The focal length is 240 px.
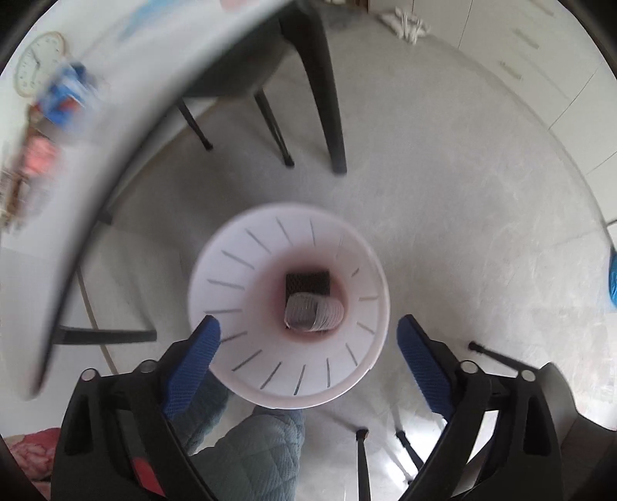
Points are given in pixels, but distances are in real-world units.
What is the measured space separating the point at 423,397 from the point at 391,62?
1.621 meters

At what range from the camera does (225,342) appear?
317 millimetres

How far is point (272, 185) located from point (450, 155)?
750 mm

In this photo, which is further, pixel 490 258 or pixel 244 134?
pixel 244 134

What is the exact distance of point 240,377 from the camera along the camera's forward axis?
0.274 meters

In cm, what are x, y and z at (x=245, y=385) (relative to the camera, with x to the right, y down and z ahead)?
(-7.9, 16.7, 26.2)

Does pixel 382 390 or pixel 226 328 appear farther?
pixel 382 390

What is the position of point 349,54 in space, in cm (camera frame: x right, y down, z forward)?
(24.2, -115.1, 99.5)

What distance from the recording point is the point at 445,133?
83.0cm

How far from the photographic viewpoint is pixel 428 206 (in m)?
0.785

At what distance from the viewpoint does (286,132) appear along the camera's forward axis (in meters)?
0.921

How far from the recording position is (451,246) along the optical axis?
0.747 meters

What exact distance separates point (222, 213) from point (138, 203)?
0.544m

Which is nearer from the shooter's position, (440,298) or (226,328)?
(226,328)

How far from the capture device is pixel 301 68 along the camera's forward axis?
100.9cm

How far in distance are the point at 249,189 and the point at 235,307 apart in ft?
2.050

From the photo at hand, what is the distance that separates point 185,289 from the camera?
847 millimetres

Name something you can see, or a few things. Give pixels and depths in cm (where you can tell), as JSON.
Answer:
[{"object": "wrapped grey roll", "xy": [314, 312]}, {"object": "bin", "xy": [239, 270], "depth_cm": 37.1}]
